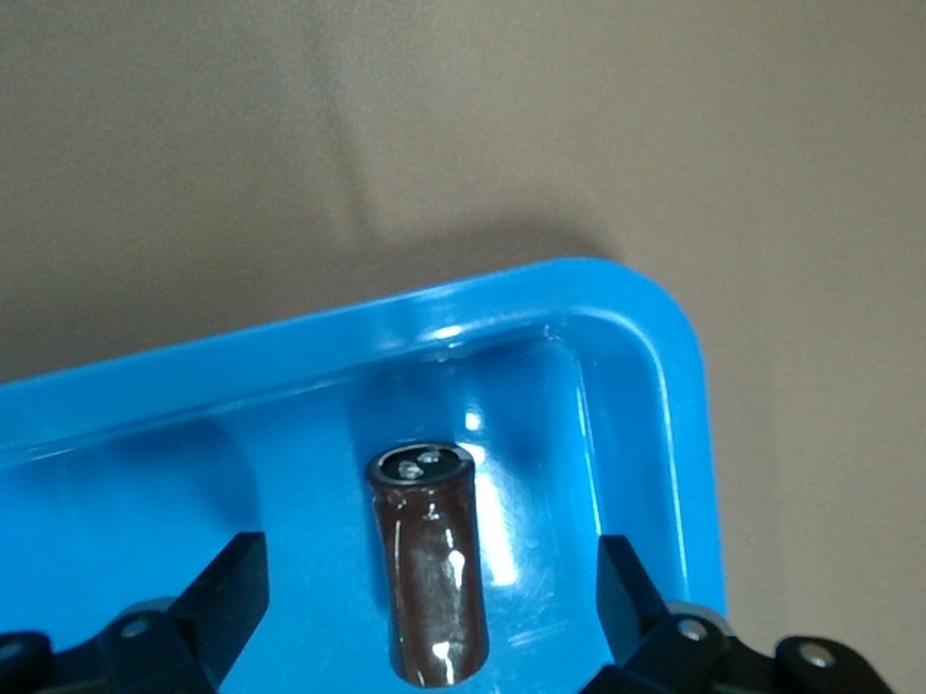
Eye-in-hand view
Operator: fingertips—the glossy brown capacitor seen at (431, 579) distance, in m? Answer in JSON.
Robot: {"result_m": 0.022}
